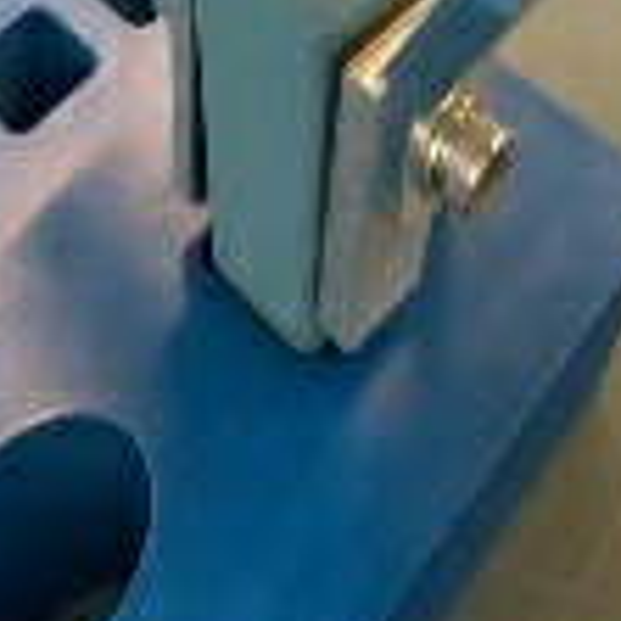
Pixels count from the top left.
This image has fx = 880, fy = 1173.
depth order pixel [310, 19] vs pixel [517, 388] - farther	pixel [517, 388]
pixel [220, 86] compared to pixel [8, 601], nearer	pixel [220, 86]
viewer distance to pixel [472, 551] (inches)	6
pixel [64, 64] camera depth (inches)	8
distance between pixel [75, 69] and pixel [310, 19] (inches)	4
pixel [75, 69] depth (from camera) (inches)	7
